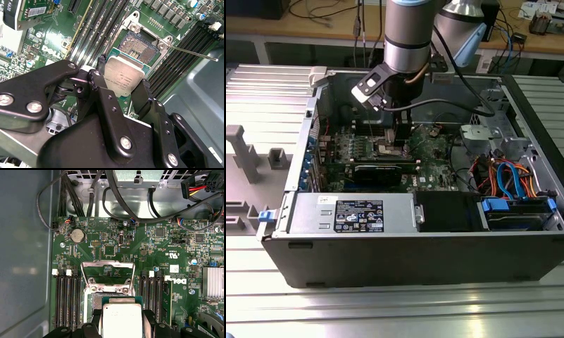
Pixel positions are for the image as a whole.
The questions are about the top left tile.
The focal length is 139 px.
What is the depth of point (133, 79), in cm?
14.7
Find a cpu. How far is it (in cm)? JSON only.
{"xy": [123, 76], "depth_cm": 14.5}
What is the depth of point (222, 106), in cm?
15.4
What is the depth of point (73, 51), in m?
0.188
